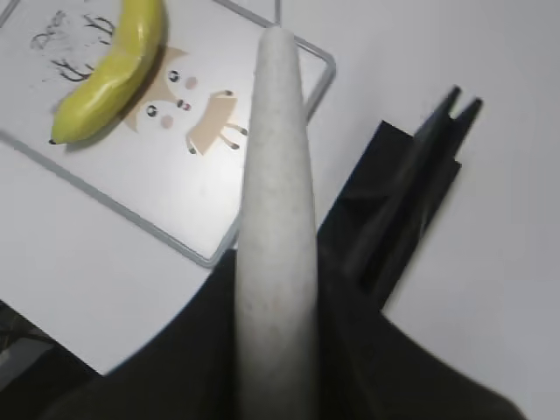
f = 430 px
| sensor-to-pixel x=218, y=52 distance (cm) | 39.9 |
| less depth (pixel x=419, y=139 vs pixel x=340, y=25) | pixel x=419, y=139 |
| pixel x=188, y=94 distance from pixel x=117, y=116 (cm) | 6.8 |
